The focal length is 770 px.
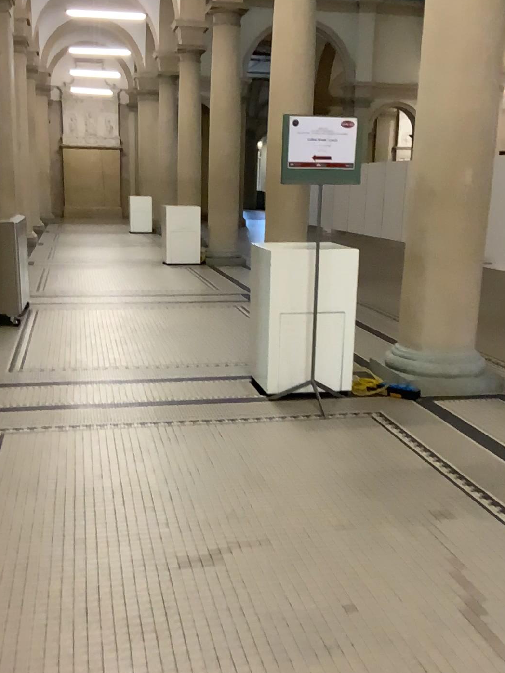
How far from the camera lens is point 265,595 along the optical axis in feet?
8.87

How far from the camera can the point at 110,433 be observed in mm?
4397

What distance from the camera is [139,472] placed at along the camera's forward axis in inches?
150

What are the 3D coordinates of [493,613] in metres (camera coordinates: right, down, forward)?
(0.82, 0.95, 2.63)

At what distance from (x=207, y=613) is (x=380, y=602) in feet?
2.00

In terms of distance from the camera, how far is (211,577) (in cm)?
281

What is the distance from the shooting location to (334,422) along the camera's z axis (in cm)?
475

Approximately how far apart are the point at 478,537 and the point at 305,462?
109 cm

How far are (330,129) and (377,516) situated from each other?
8.14ft

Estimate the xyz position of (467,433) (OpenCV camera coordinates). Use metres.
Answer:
(1.27, 0.57, 4.58)

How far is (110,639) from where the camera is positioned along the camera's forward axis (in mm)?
2405

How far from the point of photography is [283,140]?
4.78m

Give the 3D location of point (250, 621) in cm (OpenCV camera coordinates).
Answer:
(0, 95, 255)

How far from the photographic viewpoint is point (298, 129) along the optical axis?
4.76 metres

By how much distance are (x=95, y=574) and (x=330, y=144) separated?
9.91ft

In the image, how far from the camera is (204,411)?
4.88 meters
